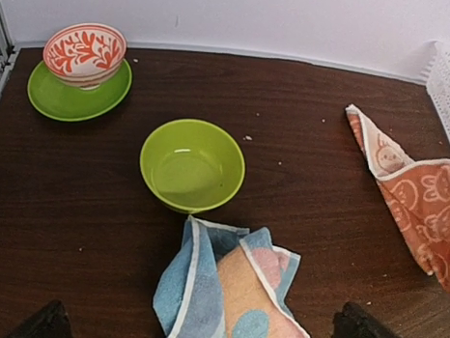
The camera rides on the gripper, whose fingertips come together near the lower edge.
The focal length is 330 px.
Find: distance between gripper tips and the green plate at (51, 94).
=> 16.3 inches
